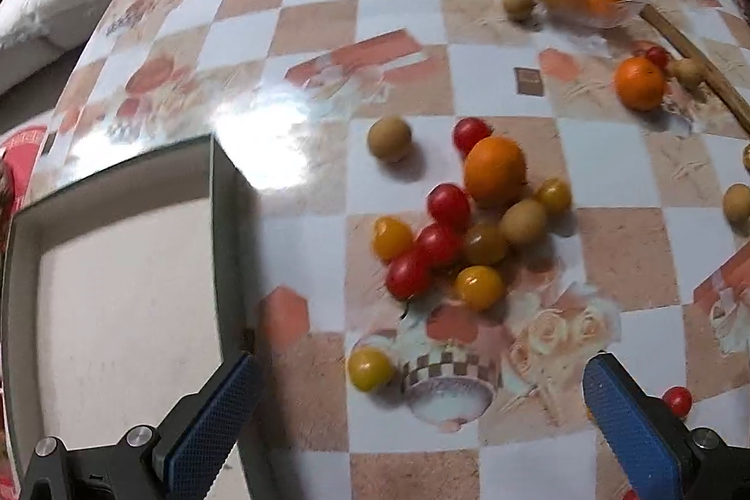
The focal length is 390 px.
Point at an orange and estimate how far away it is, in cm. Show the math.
Location: (495, 164)
Edge pixels: (494, 135), (494, 205)
Size in pixels = 205 - 135 = 70 px
Actual size ≈ 3.6 cm
Distance = focal length × actual size / size in pixels = 390 × 3.6 / 70 = 20.1 cm
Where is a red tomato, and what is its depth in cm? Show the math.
Location: (449, 207)
Edge pixels: (428, 194), (470, 215)
Size in pixels = √((470 - 428)² + (215 - 194)²) = 47 px
Actual size ≈ 2.4 cm
Distance = focal length × actual size / size in pixels = 390 × 2.4 / 47 = 19.9 cm
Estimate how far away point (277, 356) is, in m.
0.188
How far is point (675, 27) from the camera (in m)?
0.260
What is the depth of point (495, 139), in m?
0.190
